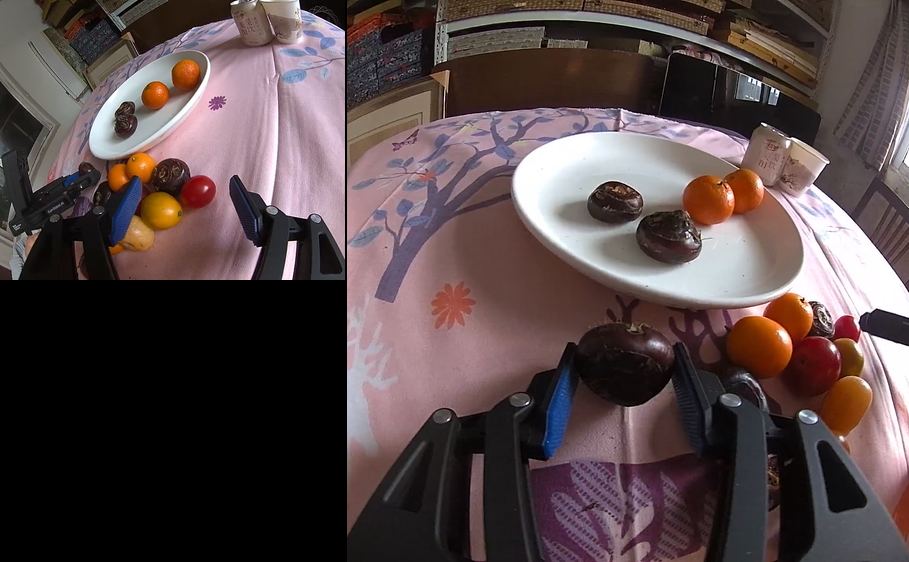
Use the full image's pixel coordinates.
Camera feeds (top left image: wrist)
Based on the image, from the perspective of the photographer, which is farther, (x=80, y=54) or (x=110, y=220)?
(x=80, y=54)

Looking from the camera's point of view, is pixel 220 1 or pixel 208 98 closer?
pixel 208 98

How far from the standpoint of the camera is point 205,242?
0.12m

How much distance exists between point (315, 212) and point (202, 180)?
0.10 metres

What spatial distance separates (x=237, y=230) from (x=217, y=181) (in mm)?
51

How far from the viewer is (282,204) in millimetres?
99

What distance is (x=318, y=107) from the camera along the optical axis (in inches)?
4.50

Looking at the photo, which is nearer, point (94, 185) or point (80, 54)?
point (94, 185)

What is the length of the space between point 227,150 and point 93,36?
5.228 feet

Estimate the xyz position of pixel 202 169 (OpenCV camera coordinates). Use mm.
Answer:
(31, 30, 165)

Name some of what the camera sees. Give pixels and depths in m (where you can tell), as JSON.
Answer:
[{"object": "pale yellow fruit", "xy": [139, 236], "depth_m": 0.125}, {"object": "water chestnut", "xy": [171, 174]}, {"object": "drink can", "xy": [251, 23], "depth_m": 0.200}, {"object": "red tomato", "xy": [198, 191], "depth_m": 0.128}, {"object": "paper cup", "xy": [284, 19], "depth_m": 0.153}]

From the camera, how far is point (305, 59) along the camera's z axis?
0.492ft

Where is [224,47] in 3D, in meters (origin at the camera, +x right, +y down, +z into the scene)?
(0.106, -0.195, 0.288)

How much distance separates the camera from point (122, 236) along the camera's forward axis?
74mm

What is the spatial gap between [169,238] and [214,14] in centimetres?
114.9

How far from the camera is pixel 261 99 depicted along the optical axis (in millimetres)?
167

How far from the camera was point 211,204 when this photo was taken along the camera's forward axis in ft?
0.45

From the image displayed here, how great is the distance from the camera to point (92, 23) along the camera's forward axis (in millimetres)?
1136
